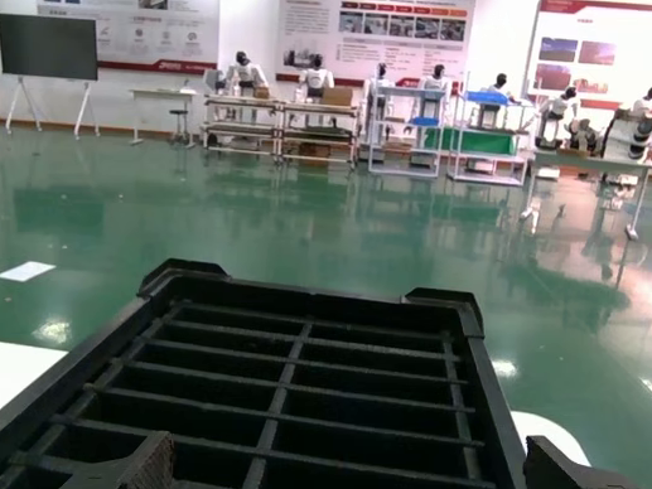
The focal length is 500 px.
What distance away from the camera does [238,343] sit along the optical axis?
0.475 metres

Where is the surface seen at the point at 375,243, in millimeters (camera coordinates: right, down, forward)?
(351, -5, 3560)

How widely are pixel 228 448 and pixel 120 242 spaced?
3.079 meters

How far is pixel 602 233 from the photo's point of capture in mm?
4276

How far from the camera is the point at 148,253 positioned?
9.912ft

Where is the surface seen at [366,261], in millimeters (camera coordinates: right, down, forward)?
(260, 110, 3227)

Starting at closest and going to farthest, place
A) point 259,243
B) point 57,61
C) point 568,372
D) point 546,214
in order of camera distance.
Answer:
1. point 568,372
2. point 259,243
3. point 546,214
4. point 57,61

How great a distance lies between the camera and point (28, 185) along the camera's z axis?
4176 mm

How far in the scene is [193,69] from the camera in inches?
251.03

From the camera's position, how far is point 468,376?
1.422ft

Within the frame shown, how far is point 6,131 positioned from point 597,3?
25.083 feet

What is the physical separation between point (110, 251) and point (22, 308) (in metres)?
0.784

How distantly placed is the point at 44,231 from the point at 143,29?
4.119 m

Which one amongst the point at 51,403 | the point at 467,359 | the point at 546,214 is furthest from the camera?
the point at 546,214

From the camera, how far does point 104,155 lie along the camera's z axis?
18.449 feet

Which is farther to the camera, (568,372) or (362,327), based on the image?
(568,372)

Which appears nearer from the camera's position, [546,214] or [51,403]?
[51,403]

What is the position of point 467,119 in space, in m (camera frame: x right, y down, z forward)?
(1.660, -1.477, 5.807)

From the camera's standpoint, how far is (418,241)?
3675 millimetres

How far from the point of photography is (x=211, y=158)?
5.963 meters

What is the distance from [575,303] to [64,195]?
12.579ft

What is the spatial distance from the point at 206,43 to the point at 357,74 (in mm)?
1997

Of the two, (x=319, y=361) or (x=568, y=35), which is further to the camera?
(x=568, y=35)
